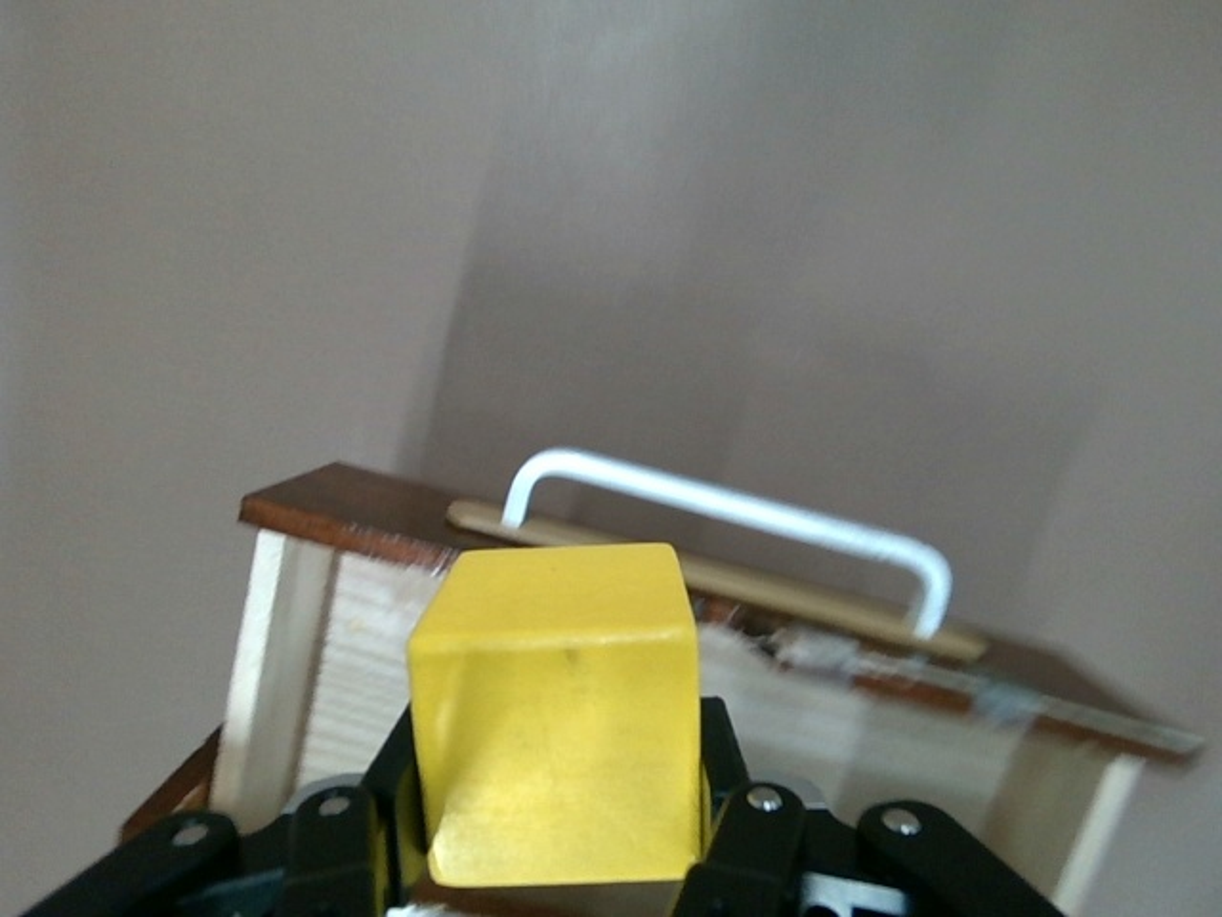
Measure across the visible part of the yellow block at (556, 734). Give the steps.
True span ≈ 4.9 cm
Opposite edges: (416, 744), (701, 724)
Span in pixels = √((701 - 416)² + (744 - 724)²) = 286 px
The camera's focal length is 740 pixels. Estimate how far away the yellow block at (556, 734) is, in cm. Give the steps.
Depth = focal length × true span / span in pixels = 740 × 4.9 / 286 = 12.7 cm
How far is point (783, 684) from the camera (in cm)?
30.7
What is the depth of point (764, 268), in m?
0.393
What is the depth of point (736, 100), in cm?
37.7
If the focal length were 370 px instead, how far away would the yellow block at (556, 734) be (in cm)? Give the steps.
Depth = focal length × true span / span in pixels = 370 × 4.9 / 286 = 6.3 cm
